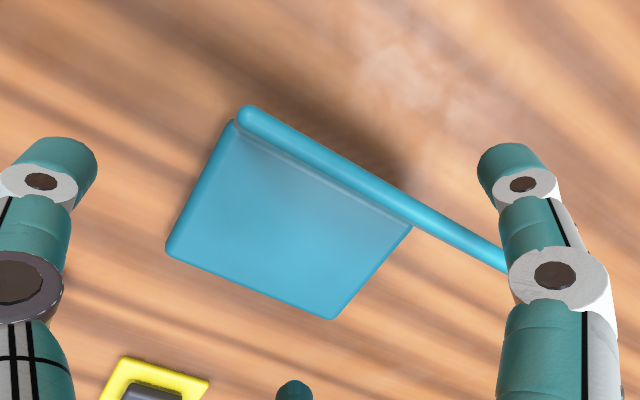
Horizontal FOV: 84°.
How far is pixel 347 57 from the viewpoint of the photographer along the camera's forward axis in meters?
0.202

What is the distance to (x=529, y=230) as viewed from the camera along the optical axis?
72mm

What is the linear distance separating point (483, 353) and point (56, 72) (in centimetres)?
39.2

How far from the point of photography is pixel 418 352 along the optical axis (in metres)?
0.327

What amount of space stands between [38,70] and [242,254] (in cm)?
15.5

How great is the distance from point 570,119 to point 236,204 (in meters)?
0.219

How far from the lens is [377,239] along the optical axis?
0.242m

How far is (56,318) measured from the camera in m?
0.280

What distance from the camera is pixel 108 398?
318mm

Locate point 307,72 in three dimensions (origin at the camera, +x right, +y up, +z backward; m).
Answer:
(-0.007, 0.073, -0.205)

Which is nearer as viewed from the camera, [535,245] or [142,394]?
[535,245]

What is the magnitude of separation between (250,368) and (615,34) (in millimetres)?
360

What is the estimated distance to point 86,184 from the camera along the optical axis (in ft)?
0.293

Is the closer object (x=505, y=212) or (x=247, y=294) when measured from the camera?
(x=505, y=212)

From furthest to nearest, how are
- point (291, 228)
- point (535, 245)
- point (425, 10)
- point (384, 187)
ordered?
point (291, 228)
point (425, 10)
point (384, 187)
point (535, 245)

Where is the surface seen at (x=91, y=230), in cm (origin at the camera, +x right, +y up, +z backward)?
(-15.7, -2.1, -24.5)

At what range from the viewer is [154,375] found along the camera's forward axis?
1.009ft

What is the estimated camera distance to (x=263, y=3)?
0.187 m

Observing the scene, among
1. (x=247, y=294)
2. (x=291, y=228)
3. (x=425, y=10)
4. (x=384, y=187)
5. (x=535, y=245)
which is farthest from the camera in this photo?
(x=247, y=294)

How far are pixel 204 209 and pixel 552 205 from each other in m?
0.190

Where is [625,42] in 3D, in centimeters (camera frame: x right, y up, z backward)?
(17.8, 9.2, -20.8)

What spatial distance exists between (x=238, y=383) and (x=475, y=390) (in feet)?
0.774

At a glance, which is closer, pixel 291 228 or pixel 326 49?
pixel 326 49
